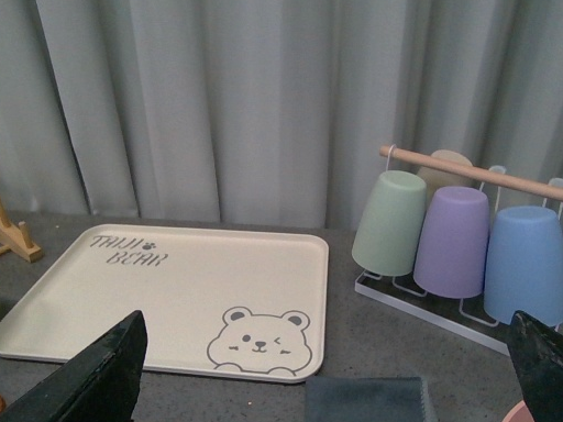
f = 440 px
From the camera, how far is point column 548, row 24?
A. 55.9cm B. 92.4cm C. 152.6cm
A.

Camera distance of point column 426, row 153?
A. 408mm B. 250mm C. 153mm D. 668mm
D.

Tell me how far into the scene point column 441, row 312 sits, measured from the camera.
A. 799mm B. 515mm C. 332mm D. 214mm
B.

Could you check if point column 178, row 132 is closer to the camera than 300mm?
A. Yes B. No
B.

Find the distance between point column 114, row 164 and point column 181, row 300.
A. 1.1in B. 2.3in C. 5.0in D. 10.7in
D.

